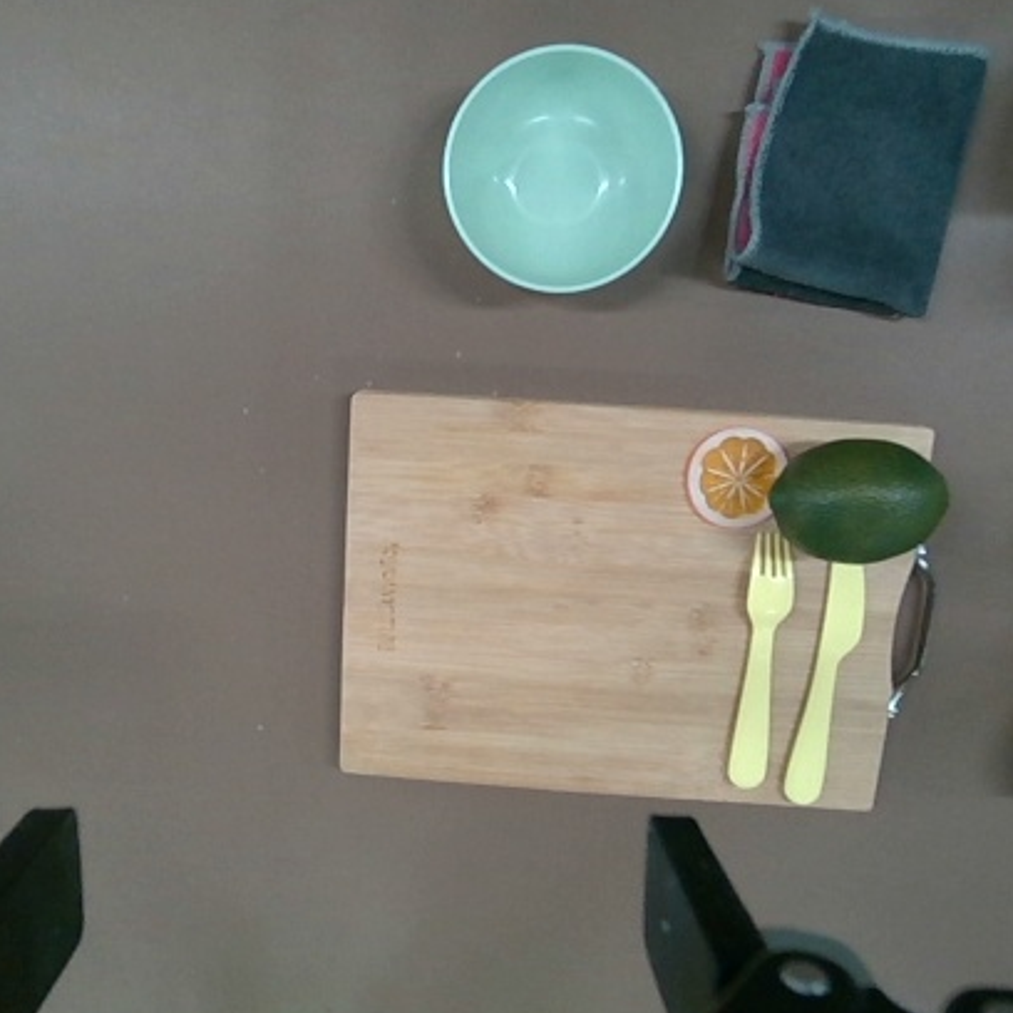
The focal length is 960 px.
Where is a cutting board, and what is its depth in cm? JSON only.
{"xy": [554, 597], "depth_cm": 56.7}
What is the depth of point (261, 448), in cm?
57.5
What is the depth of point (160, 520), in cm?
58.8
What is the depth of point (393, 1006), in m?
0.647
